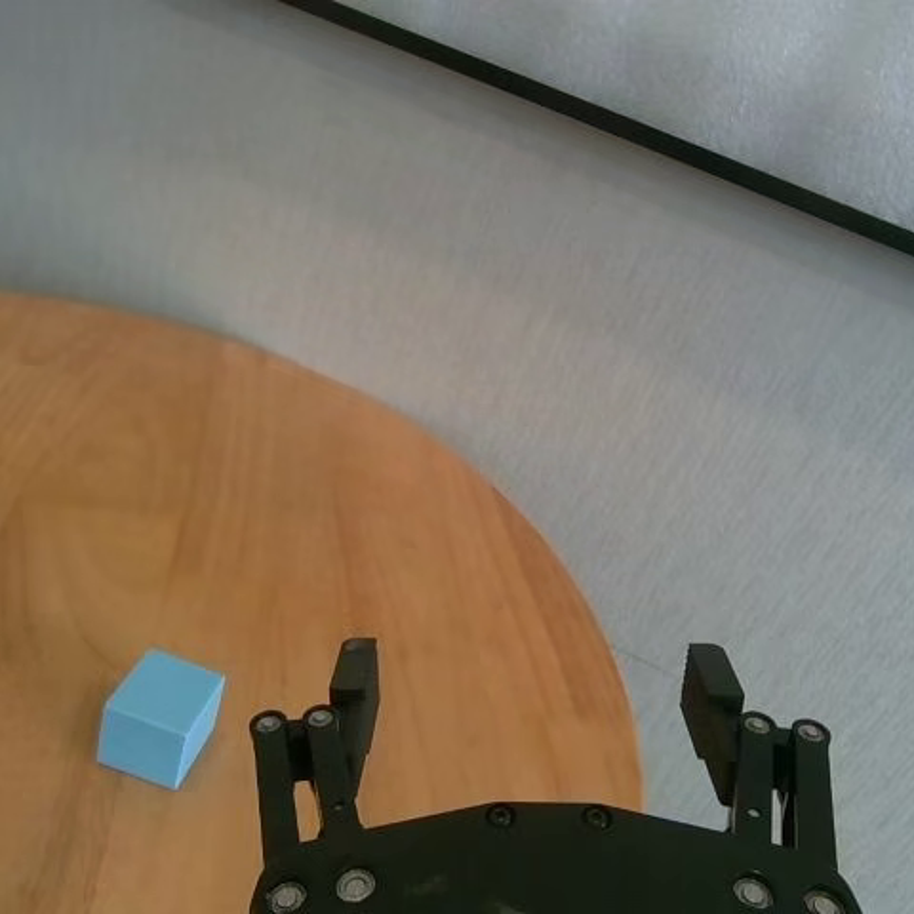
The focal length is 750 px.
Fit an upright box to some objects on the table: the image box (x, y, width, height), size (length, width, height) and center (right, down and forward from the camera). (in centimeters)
blue cube: [97, 649, 128, 139]; [3.4, 2.8, 3.1]; [-10.5, 9.7, 27.0] cm

